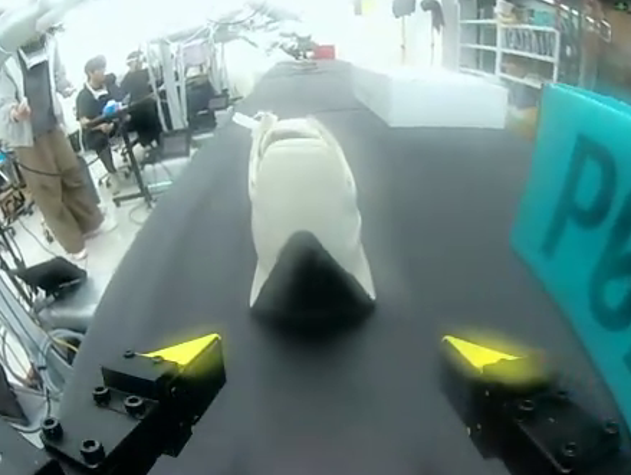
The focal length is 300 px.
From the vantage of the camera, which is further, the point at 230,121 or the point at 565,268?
the point at 230,121

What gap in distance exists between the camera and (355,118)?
2.108 feet

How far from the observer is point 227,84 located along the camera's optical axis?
3.751 meters

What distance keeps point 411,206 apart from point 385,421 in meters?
0.235

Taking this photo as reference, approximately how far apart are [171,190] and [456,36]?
5446mm

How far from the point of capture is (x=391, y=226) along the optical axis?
0.294 m

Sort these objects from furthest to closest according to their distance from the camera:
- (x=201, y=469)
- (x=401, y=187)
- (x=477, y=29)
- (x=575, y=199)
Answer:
(x=477, y=29)
(x=401, y=187)
(x=575, y=199)
(x=201, y=469)

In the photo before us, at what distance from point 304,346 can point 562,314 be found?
20.3cm

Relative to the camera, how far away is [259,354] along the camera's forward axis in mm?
189

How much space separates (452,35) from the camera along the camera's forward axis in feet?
12.739

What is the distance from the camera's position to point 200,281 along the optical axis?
25.1 centimetres

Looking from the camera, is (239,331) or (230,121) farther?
(230,121)

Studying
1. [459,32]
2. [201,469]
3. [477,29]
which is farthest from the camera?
[459,32]

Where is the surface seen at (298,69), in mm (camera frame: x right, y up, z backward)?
(-138, 1179, -1911)

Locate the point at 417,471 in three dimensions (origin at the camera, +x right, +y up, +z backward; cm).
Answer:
(5.0, -12.1, -11.6)

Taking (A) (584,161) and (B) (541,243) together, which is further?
(B) (541,243)

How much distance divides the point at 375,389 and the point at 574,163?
0.677 feet

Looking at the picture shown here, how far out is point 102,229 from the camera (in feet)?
6.087

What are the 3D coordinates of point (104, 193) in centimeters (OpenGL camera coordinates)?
(-203.0, 40.2, -237.1)

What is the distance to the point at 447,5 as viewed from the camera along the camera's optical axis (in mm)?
3580

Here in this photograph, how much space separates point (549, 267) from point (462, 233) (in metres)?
0.098

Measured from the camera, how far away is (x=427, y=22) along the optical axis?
3759mm

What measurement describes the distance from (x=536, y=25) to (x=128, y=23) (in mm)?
4774
